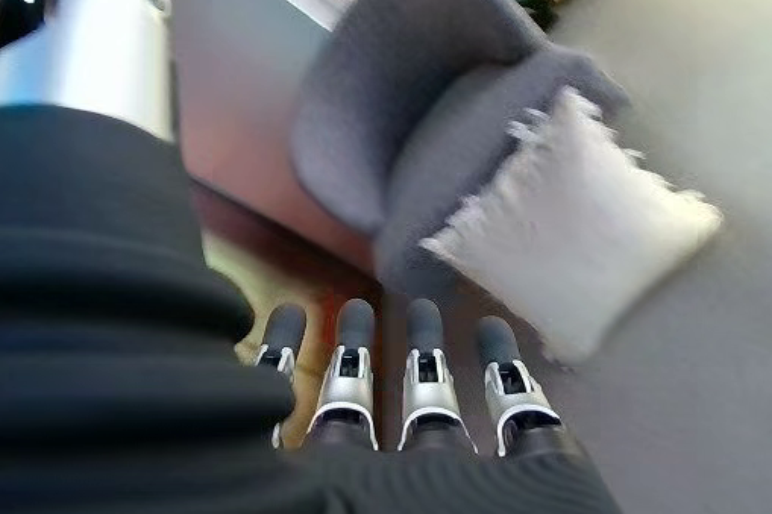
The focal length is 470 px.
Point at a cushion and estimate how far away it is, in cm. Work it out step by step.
Position in the image: (574, 229)
Endpoints: (508, 306), (633, 159)
Size in the image = √((633 − 508)² + (306 − 159)²) = 193 px
Real size ≈ 36.0 cm
Distance = focal length × real size ÷ size in the image = 470 × 36.0 ÷ 193 = 87.7 cm
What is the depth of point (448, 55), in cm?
137.0
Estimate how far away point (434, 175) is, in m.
1.102
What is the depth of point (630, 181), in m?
0.851
